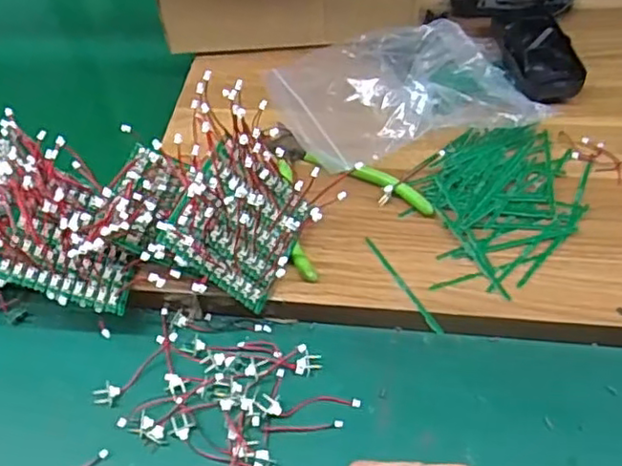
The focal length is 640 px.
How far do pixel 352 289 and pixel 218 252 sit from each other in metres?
0.091

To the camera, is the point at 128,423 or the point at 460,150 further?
the point at 460,150

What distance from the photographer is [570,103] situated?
0.520m

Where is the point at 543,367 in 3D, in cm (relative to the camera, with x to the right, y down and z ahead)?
(14.8, 8.6, 41.1)

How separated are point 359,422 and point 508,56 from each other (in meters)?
0.323

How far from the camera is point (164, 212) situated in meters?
0.394

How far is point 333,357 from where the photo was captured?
0.423 m

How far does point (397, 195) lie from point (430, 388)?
140 mm

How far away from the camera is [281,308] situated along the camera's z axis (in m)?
0.430

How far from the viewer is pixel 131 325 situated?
0.444m

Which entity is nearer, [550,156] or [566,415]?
[566,415]

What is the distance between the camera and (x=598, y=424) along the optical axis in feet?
1.277

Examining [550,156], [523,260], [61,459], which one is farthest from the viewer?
[550,156]

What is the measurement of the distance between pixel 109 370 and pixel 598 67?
461 millimetres

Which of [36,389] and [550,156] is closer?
[36,389]

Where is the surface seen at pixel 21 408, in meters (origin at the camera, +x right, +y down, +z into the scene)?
(-0.185, 0.112, 0.411)

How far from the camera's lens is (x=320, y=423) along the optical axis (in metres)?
0.395

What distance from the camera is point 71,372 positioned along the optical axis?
421mm

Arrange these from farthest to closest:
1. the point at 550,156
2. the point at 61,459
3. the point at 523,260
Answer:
the point at 550,156 > the point at 523,260 > the point at 61,459

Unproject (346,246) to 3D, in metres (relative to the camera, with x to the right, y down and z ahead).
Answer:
(0.024, 0.010, 0.445)

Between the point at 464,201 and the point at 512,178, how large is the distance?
4.4cm

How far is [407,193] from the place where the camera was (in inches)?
18.17

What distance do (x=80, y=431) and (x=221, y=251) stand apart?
141mm
